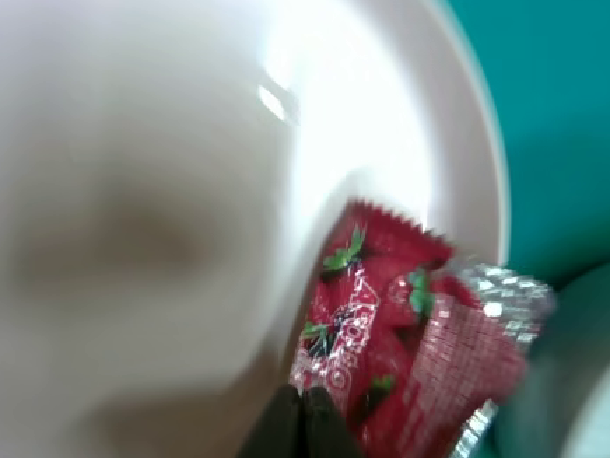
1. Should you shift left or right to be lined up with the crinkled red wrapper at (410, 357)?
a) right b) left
a
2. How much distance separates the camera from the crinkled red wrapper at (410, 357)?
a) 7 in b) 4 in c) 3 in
b
